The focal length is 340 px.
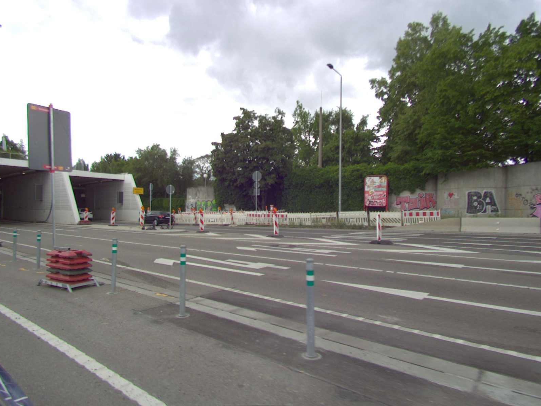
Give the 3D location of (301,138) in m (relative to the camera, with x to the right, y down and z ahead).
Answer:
(5.09, -10.30, 55.20)

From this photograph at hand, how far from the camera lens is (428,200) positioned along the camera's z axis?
2813cm

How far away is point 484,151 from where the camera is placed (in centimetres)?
2326

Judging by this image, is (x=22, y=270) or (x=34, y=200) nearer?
(x=22, y=270)

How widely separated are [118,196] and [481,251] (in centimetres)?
4315

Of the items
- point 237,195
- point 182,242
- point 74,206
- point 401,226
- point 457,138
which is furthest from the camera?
point 237,195

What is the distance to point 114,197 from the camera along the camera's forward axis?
46.7 metres

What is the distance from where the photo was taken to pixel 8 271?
8.07m

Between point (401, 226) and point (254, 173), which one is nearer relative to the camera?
point (401, 226)

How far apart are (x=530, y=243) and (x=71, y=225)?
32.5 meters

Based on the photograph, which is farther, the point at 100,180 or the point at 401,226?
the point at 100,180

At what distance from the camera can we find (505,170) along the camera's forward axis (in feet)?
80.6

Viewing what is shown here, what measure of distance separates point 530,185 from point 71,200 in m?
36.1

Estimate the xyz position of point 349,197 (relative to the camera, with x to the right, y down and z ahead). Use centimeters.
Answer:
(734, -51, 3161)

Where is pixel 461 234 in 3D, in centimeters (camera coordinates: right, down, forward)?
(1030, 164, 1859)

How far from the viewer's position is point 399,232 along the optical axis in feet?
67.3

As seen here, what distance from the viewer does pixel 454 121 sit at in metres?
24.1

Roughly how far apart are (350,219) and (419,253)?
13.2m

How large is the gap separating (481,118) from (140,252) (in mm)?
24232

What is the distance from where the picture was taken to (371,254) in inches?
419

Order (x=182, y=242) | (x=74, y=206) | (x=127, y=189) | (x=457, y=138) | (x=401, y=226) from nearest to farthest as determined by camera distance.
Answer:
(x=182, y=242) → (x=401, y=226) → (x=457, y=138) → (x=74, y=206) → (x=127, y=189)

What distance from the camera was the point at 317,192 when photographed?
33.0 metres

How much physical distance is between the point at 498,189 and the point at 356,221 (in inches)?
411
